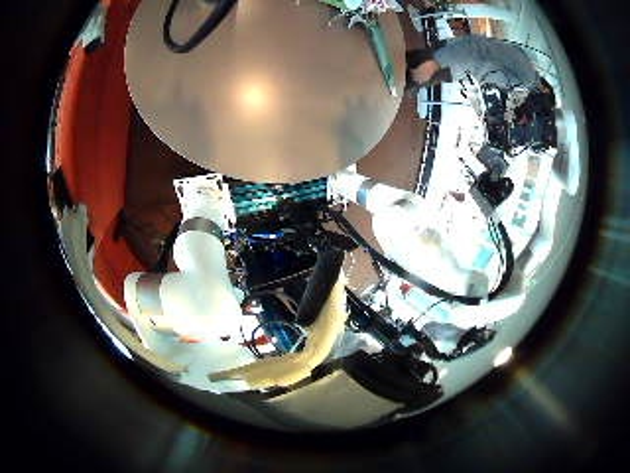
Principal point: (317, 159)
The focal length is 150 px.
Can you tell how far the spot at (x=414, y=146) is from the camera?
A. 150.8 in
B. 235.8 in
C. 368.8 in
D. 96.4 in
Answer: D. 96.4 in
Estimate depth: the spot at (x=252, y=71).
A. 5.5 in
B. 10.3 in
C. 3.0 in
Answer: B. 10.3 in
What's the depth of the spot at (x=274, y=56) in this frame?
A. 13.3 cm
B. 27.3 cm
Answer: B. 27.3 cm
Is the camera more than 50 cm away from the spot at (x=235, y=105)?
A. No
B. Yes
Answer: A. No
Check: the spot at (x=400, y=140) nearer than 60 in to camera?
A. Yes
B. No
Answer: B. No
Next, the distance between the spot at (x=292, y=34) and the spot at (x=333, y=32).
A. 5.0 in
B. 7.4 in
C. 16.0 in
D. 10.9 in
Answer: A. 5.0 in
